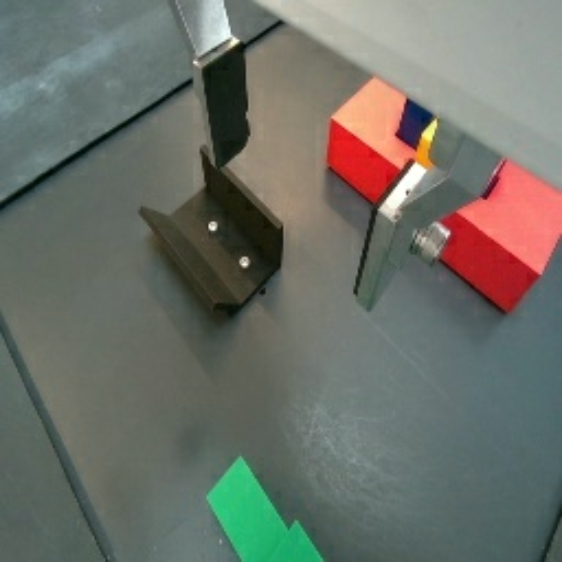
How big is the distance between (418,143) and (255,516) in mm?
305

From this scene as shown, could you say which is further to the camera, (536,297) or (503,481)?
(536,297)

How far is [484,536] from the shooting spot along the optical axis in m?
0.254

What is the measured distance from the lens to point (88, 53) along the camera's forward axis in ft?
1.417

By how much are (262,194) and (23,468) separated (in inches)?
11.52

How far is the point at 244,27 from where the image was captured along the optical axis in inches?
20.94

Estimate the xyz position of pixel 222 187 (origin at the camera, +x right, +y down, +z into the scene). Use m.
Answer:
(-0.055, -0.075, 0.366)

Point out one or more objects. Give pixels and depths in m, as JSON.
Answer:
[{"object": "dark fixture", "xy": [216, 244], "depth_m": 0.364}]

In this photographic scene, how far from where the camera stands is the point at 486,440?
28.4 centimetres

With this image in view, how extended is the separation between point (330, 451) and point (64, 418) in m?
0.228

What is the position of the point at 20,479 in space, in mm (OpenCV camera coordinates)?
(-185, 109, 247)

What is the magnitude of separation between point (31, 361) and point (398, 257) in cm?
33.8

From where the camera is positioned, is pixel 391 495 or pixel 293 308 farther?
pixel 293 308

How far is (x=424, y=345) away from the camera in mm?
321

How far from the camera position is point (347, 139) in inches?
14.86

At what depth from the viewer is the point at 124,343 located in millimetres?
322

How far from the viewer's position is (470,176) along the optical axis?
86 millimetres

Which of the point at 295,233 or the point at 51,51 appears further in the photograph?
the point at 51,51
